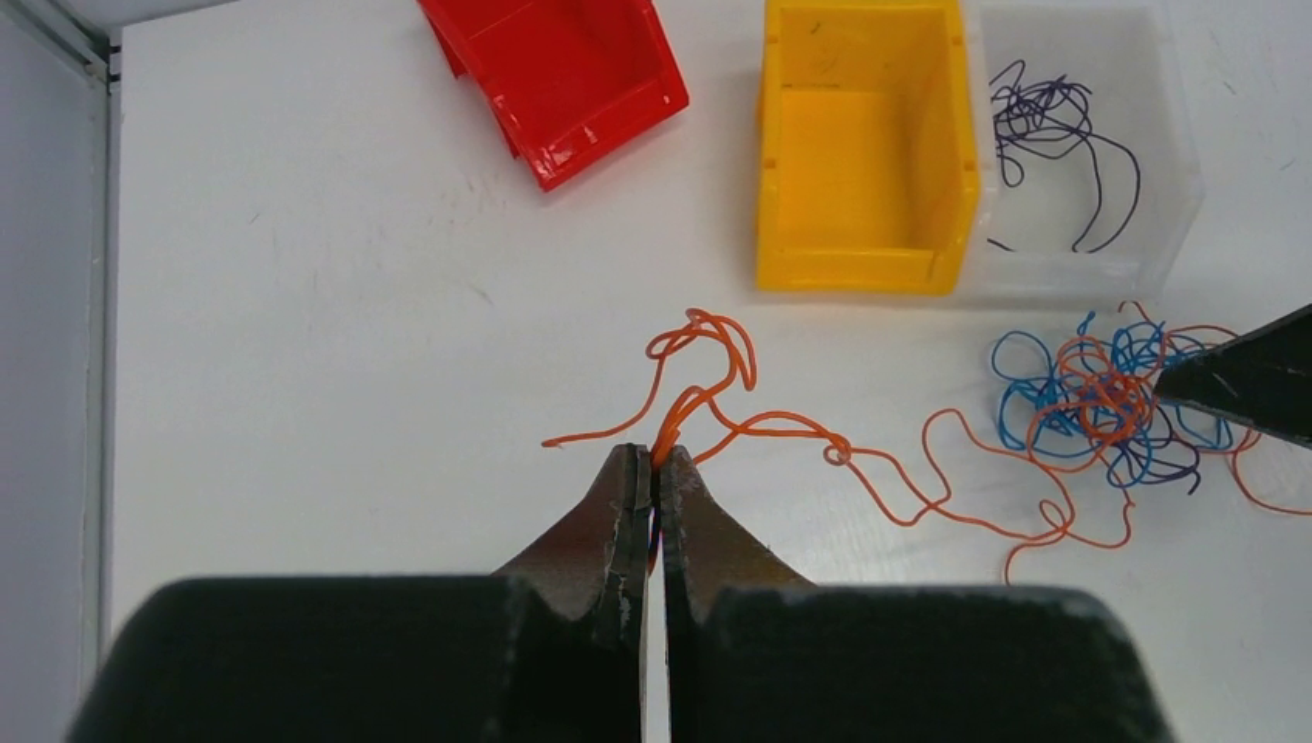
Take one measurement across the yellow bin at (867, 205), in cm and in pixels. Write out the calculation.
Physical size ≈ 12.2 cm
Opposite edges: (761, 147), (977, 147)
Size in the image = 977 - 761 = 216 px
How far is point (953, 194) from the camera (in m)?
0.380
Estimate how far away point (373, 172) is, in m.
0.499
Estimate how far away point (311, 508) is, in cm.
42.7
